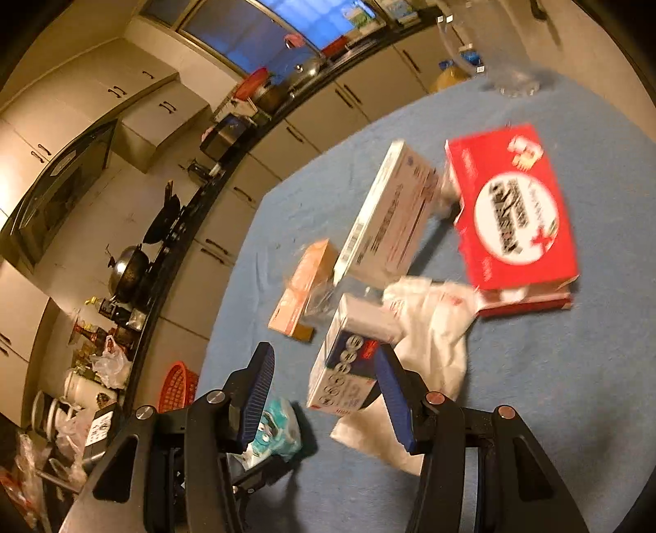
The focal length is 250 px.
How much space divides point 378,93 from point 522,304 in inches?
53.11

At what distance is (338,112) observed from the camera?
1.15 metres

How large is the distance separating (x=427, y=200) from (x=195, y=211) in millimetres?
1295

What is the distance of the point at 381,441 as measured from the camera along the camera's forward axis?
0.12 meters

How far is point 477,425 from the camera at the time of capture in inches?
2.66

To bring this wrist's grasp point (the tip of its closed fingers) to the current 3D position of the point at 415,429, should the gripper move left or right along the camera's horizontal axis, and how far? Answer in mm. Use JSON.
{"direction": "right", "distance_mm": 29}

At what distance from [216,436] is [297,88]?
200.6 centimetres

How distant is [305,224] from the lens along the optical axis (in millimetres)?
378

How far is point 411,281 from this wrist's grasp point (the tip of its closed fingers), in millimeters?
92

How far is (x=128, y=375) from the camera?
0.67 metres

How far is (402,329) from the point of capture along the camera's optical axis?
0.470 feet

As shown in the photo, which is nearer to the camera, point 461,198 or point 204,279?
point 461,198

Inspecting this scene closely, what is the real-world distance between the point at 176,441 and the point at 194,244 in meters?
1.14

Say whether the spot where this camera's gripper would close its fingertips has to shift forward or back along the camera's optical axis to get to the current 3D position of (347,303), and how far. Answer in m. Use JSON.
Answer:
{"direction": "forward", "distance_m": 0.020}

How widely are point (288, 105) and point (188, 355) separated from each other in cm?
140.5

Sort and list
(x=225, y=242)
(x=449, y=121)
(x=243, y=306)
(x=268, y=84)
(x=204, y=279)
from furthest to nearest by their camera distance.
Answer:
(x=268, y=84) > (x=225, y=242) > (x=204, y=279) > (x=243, y=306) > (x=449, y=121)

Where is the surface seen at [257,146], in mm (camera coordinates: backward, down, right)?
(-1380, -858, -417)

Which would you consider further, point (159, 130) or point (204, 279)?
point (159, 130)

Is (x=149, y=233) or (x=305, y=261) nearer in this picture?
(x=305, y=261)

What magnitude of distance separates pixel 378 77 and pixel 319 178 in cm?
102.3

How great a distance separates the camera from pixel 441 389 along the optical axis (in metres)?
0.12

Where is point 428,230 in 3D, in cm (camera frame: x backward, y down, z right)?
(-21.6, -4.9, 9.7)

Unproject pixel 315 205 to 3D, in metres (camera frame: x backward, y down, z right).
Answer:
(-0.386, -0.122, -0.013)

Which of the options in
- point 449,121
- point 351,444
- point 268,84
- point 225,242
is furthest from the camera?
point 268,84

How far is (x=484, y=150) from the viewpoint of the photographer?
0.413ft

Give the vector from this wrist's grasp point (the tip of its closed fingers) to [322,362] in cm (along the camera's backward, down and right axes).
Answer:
(-2.9, 1.5, -0.2)

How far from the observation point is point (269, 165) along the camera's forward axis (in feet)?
4.93
